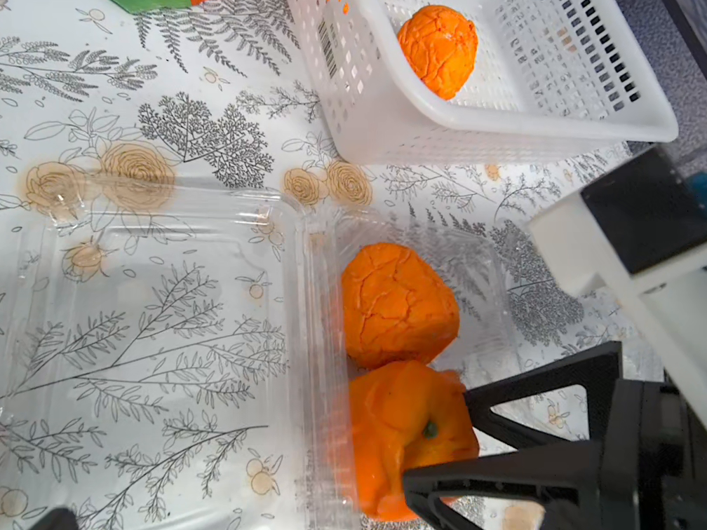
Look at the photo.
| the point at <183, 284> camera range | 0.242 m |
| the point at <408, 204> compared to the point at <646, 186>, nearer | The point at <646, 186> |
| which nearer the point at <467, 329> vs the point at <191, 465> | The point at <191, 465> |
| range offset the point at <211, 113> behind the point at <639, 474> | 0.129 m |
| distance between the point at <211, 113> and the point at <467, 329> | 0.226 m |
